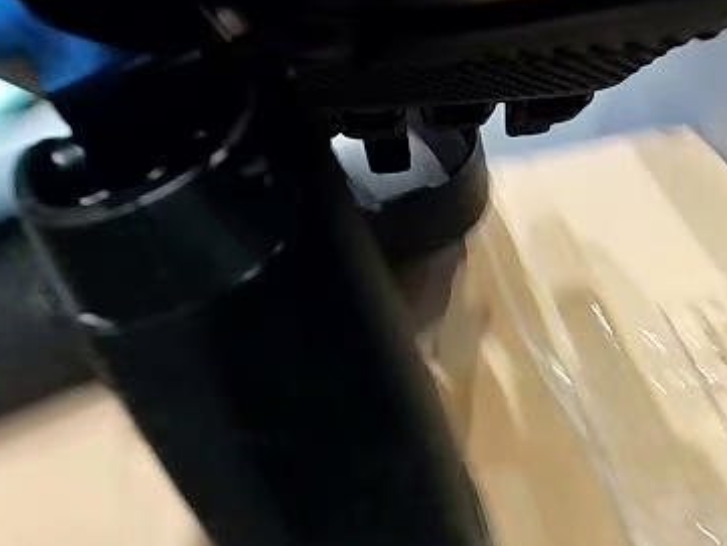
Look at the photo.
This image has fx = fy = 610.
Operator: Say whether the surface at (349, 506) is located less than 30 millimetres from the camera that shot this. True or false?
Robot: False
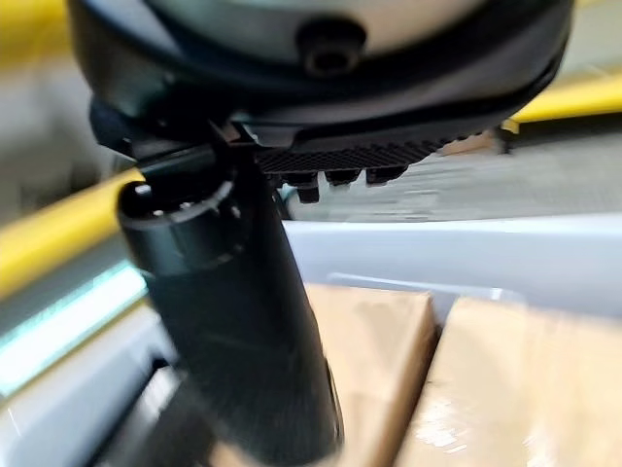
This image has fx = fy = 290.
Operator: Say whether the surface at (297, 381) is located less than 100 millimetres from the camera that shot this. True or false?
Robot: True
